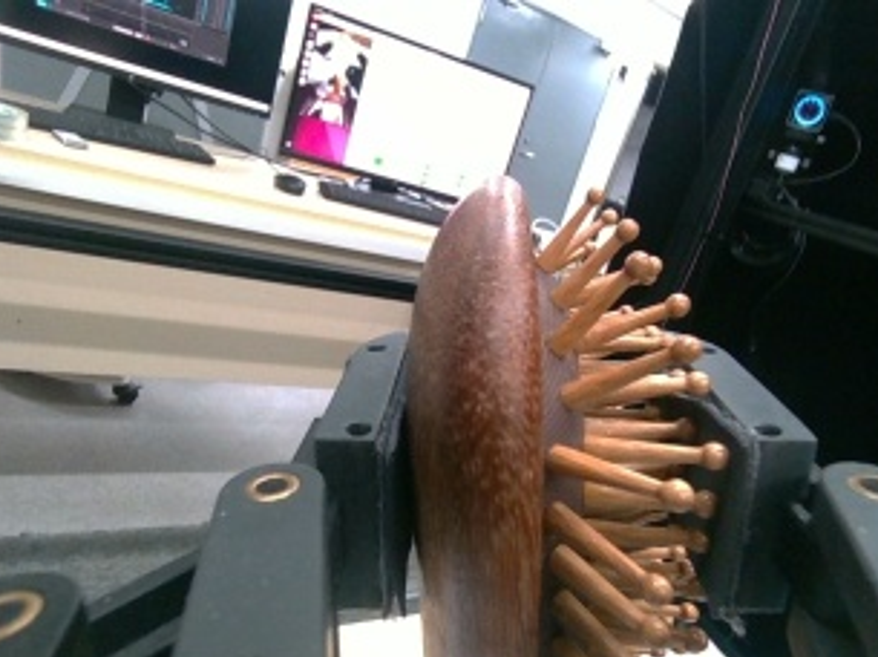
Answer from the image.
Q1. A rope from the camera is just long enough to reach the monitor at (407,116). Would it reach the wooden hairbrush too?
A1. yes

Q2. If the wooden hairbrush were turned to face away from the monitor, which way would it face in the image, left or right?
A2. right

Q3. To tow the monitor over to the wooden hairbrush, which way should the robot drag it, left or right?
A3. right

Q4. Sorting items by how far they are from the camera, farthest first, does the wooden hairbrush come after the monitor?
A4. yes

